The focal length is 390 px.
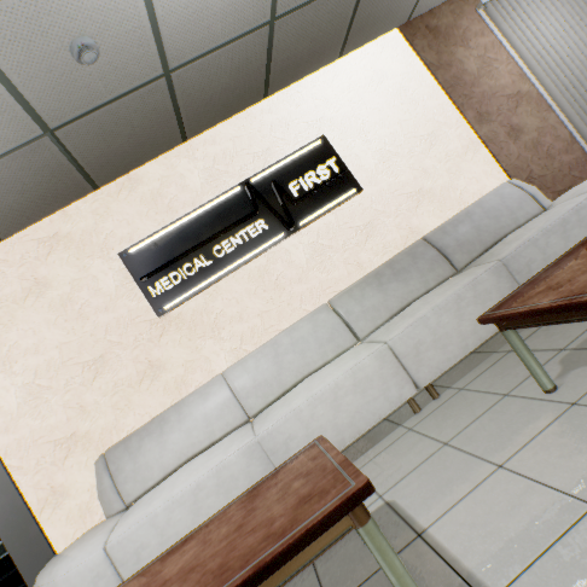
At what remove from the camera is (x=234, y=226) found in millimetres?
3838

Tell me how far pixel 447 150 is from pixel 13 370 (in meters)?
4.95

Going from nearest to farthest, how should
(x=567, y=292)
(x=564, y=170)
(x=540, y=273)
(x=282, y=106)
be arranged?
(x=567, y=292), (x=540, y=273), (x=282, y=106), (x=564, y=170)

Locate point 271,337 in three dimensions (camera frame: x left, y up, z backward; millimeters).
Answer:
(225, -436, -3798)

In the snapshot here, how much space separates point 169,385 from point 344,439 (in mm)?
1730

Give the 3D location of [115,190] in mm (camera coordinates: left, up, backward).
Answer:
(1794, 1035, -3845)

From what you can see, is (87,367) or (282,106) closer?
(87,367)

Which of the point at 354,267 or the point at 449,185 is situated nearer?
the point at 354,267

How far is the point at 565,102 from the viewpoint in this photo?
14.9 feet

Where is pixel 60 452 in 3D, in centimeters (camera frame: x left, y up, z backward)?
(208, -142, -338)

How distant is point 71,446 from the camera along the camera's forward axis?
11.2 ft

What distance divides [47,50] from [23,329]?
2.40 m

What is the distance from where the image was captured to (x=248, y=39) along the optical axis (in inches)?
128

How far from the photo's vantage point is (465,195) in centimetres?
434

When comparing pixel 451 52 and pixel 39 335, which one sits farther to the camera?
pixel 451 52

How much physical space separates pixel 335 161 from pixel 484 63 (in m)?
2.31

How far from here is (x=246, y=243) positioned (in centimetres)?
387

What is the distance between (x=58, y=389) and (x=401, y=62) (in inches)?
198

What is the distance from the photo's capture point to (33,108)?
8.52 feet

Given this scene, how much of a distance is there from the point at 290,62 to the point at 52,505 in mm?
4690

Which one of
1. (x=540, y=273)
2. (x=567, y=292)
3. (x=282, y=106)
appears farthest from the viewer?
(x=282, y=106)

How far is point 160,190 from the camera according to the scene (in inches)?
154

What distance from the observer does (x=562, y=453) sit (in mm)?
1677
